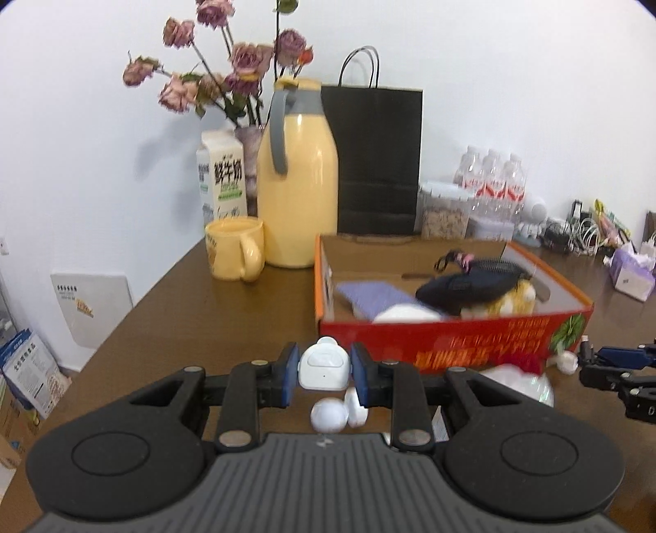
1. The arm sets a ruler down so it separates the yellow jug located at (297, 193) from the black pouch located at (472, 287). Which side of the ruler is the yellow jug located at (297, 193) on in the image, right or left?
left
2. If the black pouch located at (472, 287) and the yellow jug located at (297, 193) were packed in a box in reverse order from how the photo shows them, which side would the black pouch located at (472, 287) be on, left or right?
left
